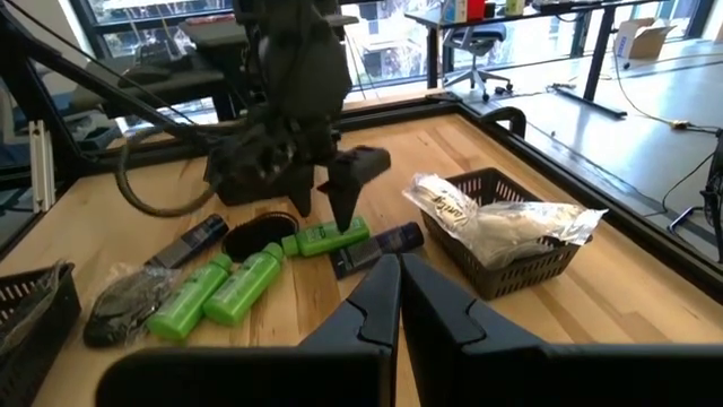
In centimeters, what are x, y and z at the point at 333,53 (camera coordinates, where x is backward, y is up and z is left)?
(-28.0, 11.5, 2.7)

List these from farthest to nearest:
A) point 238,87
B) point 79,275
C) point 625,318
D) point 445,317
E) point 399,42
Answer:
point 399,42, point 238,87, point 79,275, point 625,318, point 445,317

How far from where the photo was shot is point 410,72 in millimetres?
3564

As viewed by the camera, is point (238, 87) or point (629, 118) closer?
point (238, 87)

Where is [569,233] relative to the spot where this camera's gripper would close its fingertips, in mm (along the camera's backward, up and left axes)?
(-170, -5, -144)

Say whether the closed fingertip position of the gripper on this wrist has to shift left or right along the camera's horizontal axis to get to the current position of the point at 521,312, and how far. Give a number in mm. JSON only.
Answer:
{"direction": "right", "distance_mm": 125}

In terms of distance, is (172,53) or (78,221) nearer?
(78,221)

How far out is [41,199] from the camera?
1.833 feet

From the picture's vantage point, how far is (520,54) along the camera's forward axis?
356.6 centimetres

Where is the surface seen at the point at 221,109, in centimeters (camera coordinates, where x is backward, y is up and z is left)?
(-101.9, 26.3, 41.0)

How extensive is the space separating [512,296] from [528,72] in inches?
151.88

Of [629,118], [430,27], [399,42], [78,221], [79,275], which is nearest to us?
[79,275]

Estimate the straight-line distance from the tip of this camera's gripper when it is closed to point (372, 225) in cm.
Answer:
34.7

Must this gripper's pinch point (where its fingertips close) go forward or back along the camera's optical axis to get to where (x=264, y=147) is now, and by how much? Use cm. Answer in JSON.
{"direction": "forward", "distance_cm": 20.8}

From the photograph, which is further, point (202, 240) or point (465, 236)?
point (202, 240)

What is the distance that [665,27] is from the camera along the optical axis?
3413mm

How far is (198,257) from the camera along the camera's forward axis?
16.83 inches

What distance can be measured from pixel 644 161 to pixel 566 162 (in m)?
0.431

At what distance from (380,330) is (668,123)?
3264mm

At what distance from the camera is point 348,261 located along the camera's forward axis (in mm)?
391

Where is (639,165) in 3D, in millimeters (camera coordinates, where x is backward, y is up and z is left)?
(-2103, 219, -1570)

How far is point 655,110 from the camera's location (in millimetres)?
2701

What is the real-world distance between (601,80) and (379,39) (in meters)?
2.070

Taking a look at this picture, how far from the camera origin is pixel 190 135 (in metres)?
0.651

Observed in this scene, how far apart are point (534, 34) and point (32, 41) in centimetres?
387.9

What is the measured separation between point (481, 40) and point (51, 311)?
326.3 centimetres

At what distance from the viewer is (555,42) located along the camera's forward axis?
3.561 meters
